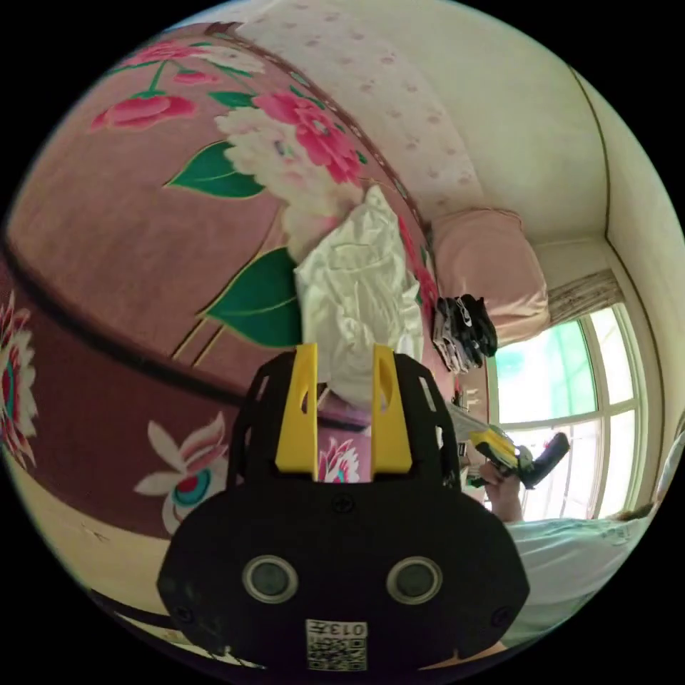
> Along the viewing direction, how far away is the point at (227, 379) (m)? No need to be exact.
0.20 metres
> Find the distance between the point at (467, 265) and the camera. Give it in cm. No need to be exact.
126 centimetres
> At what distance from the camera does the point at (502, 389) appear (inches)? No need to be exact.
59 inches
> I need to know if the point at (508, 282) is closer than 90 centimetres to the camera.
nope
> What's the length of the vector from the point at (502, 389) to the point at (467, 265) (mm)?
1155 millimetres
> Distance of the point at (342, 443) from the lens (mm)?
329 millimetres
